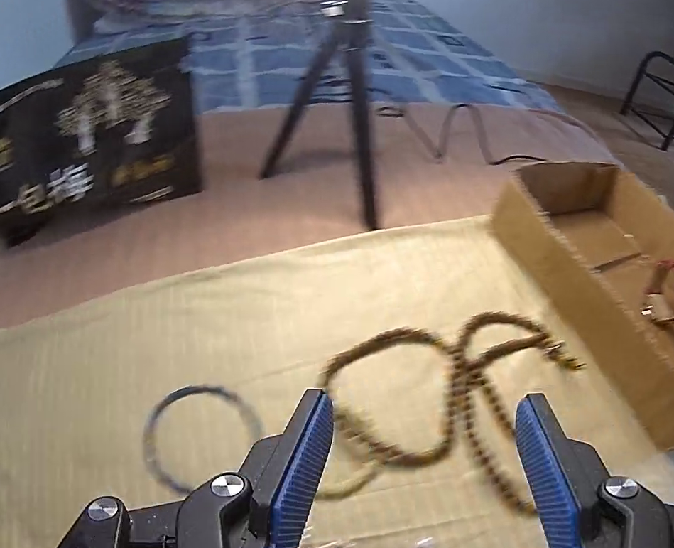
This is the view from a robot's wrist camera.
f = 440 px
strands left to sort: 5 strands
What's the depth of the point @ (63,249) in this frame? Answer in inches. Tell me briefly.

Approximately 13.2 in.

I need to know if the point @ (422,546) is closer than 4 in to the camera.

Nope

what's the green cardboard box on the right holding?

The box is brown; something red is in it.

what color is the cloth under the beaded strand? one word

Yellow

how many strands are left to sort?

5 strands

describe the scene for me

A gripper with blue-padded fingers is over a pale yellow cloth holding a long brown beaded strand and a bluish ring-shaped band. An open cardboard box with something red inside is on the right. Behind are a black tripod, a dark printed bag or panel with a tree design, and a blue patterned fabric.

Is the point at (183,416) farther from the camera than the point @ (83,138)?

Nope

